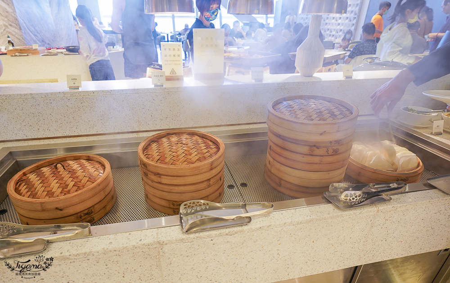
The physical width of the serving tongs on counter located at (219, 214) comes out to seven centimetres.
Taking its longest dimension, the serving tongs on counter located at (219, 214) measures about twenty-five centimetres.
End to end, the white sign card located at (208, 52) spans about twenty-one centimetres.
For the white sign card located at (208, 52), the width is thirteen centimetres.
